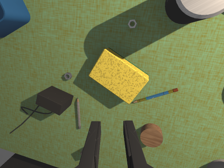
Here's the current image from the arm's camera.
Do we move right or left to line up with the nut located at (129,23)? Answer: Pretty sure it's right.
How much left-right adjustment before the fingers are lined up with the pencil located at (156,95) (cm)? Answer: Looks like 10.4 cm to the right.
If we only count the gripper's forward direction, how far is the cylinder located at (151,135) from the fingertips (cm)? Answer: Estimated 18.0 cm.
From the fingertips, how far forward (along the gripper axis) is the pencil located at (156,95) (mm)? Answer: 195 mm from the fingertips.
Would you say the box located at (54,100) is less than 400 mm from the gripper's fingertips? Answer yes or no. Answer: Yes.
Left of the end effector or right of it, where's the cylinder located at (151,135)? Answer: That's right.
